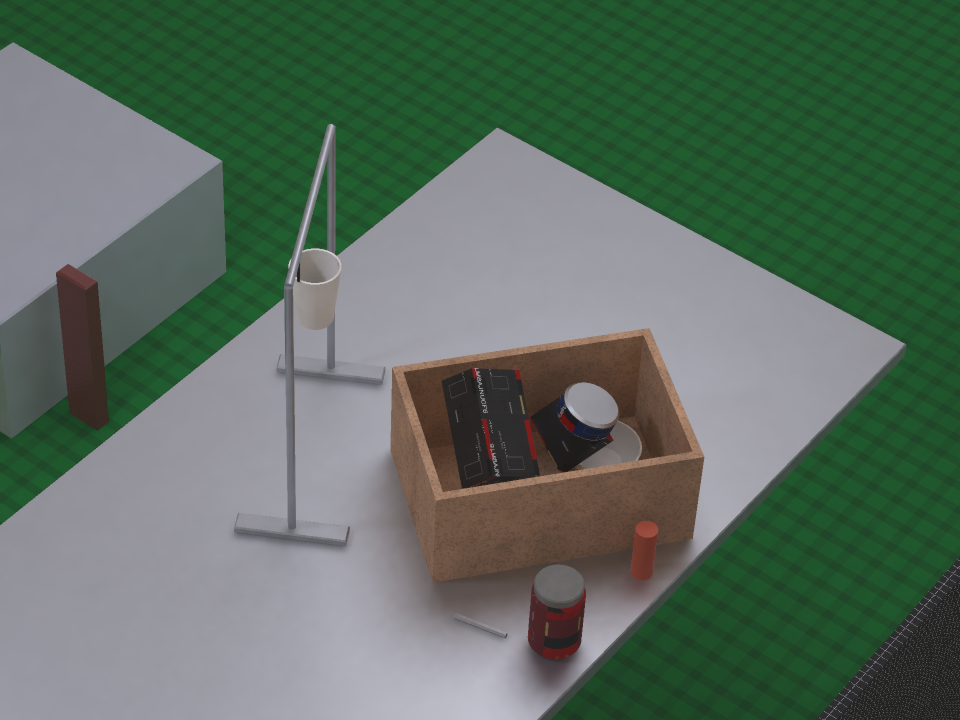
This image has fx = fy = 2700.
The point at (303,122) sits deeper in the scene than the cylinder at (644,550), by 2.03 metres.
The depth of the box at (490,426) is 3.68 metres.
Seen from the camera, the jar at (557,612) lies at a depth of 3.59 metres.
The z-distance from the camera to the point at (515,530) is 3.72 metres.
